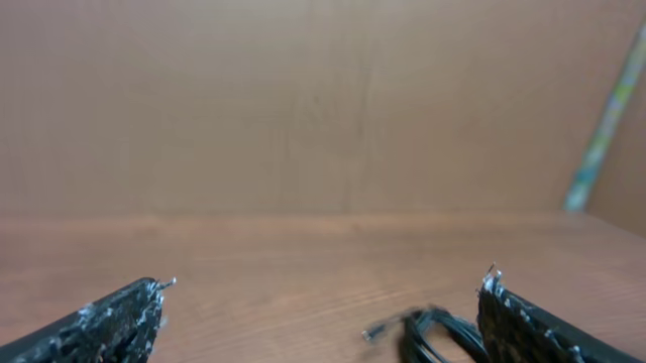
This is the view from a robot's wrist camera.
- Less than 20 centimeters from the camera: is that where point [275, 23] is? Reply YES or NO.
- NO
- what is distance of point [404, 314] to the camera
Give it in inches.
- 16.6 inches
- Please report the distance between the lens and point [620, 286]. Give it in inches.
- 21.9 inches
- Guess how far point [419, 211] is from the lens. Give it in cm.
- 77.2 centimeters
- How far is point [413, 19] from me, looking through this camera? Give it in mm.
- 625 millimeters
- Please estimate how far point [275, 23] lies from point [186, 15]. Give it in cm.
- 14.0 centimeters
